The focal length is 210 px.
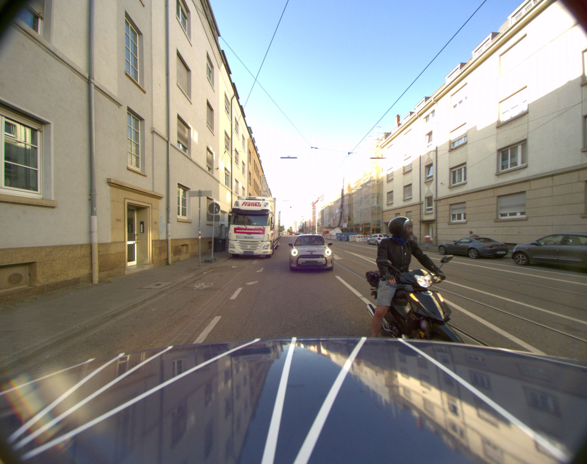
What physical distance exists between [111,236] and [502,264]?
1689 cm

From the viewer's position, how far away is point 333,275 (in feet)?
25.7

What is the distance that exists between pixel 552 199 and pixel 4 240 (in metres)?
21.1

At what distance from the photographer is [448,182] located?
18.7 meters

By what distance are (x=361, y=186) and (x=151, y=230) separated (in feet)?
108

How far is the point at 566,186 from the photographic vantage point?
1080 centimetres

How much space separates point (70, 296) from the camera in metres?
4.96

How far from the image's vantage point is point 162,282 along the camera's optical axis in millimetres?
6550

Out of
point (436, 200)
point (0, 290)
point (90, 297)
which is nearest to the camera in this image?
point (0, 290)

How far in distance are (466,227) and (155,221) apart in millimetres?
21397

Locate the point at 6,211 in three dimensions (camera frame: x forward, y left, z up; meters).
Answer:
(3.88, 5.42, 0.43)

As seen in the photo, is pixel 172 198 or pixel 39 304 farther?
pixel 172 198

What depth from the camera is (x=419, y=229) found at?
22729mm

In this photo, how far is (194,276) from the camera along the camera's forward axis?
7.45m

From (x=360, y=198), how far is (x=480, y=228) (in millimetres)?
20905

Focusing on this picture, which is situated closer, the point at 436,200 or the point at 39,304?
the point at 39,304

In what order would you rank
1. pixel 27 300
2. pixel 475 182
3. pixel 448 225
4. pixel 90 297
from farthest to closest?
pixel 448 225
pixel 475 182
pixel 90 297
pixel 27 300

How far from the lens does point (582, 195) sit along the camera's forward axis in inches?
403

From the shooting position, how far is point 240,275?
26.8ft

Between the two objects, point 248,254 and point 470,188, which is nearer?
point 248,254

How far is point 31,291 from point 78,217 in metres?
1.87

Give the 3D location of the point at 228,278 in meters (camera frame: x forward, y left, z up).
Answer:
(7.55, 2.42, -1.61)

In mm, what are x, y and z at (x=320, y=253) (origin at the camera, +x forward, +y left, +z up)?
(7781, -957, -711)
